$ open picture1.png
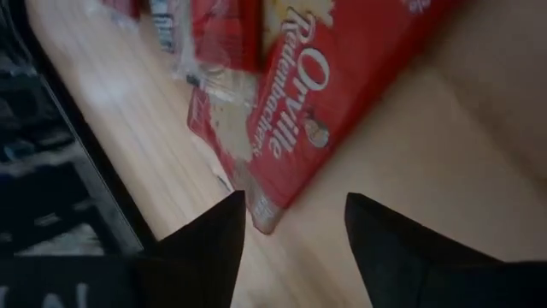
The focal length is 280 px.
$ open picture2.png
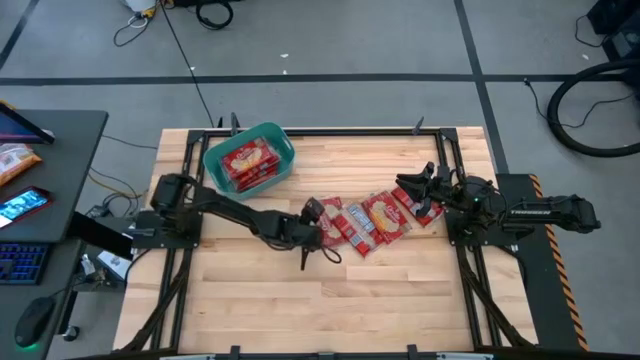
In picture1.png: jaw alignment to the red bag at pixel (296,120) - Left: 0.0 in, up: 1.1 in.
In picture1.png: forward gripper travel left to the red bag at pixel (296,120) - 1.1 in.
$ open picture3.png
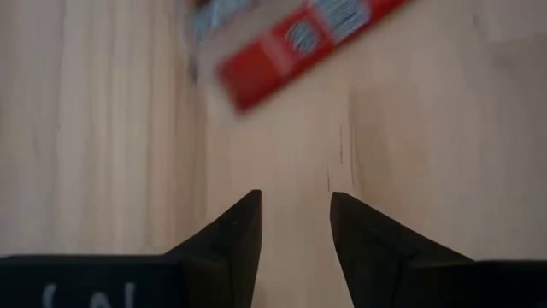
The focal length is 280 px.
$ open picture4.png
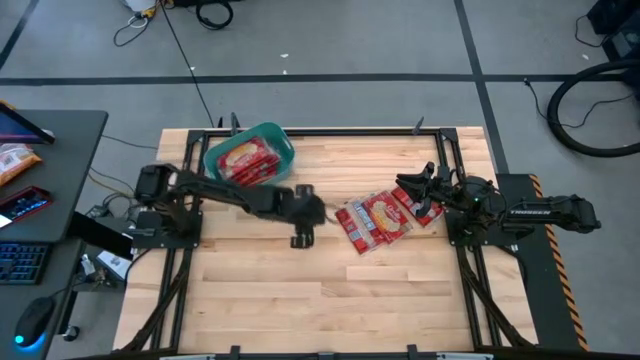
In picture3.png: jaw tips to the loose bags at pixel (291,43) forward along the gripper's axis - 5.1 in.
